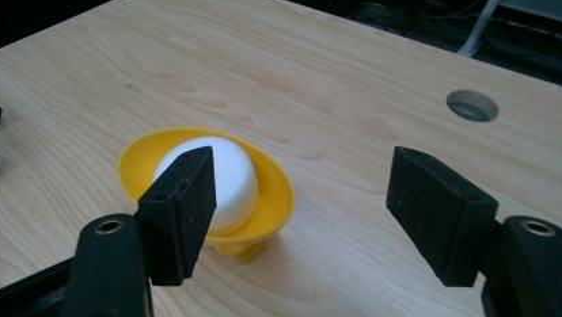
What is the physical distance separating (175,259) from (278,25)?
1.319 ft

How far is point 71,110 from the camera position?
319mm

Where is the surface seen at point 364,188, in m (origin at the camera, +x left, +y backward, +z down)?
(-0.069, -0.246, 0.025)

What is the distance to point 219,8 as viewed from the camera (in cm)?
44.8

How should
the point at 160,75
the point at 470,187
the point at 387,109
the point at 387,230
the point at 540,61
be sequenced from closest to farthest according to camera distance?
the point at 470,187 → the point at 387,230 → the point at 387,109 → the point at 160,75 → the point at 540,61

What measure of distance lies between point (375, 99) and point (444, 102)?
7.1 cm

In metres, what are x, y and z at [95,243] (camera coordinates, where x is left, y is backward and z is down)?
(0.039, -0.061, 0.018)

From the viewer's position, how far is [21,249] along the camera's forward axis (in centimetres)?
22.1

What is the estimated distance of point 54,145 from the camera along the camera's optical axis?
0.287 m

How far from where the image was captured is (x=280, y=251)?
216 mm

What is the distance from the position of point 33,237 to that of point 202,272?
0.464 ft

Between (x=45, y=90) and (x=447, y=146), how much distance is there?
1.452 feet

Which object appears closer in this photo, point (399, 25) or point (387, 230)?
point (387, 230)

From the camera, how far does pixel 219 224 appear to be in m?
0.174

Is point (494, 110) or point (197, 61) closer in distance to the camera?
point (494, 110)

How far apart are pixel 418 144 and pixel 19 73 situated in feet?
1.557

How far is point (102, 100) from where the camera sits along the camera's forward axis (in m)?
0.326

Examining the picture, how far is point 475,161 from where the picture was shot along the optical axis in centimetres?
26.0

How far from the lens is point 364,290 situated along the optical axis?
0.197 m

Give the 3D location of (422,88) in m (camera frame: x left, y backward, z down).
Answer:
(-0.155, -0.322, -0.076)

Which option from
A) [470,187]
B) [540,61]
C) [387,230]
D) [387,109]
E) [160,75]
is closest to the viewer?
[470,187]

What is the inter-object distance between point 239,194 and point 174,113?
0.174 meters

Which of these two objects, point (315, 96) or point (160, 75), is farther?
point (160, 75)
